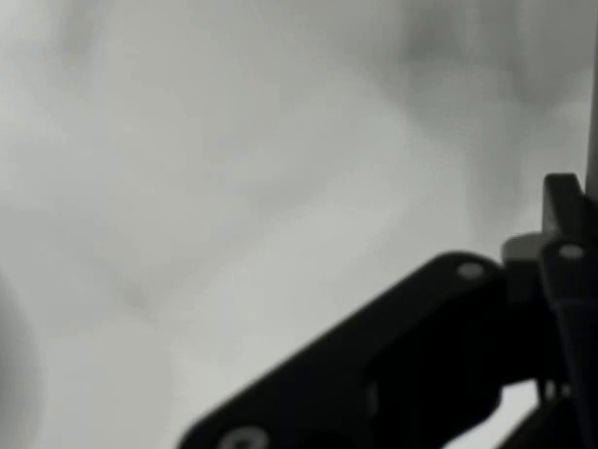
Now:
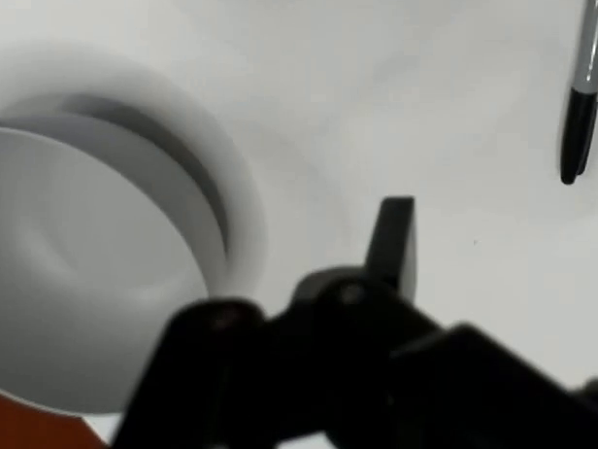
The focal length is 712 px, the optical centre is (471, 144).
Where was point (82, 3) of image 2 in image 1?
out of view
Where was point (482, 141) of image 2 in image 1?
[364, 209]
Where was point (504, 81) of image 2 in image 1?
[389, 118]
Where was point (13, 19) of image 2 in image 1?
out of view
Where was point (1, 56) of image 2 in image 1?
out of view
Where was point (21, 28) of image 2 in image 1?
out of view
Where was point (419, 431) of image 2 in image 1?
on the gripper
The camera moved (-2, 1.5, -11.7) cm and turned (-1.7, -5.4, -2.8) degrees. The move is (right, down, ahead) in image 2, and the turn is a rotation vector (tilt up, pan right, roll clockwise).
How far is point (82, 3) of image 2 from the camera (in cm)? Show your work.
Match in image 1: out of view, so can't triangulate
Depth ~ 35.4 cm
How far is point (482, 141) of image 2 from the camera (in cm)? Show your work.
Match in image 1: (364, 209)
Lens distortion: small
With the camera's turn undone = (364, 209) rotated by (1.7, 5.4, 2.8) degrees = (430, 184)
Disparity in x = 430 - 482 = -52 px
Pixels from centre = 430 - 471 = -41 px
Depth = (focal length * move right - pixels from centre * move ahead) / disparity = (712 * (-2) - (-41) * (-11.7)) / (-52) = (-1424 - 479.7) / (-52) = -1903.7 / (-52) = 36.6 cm
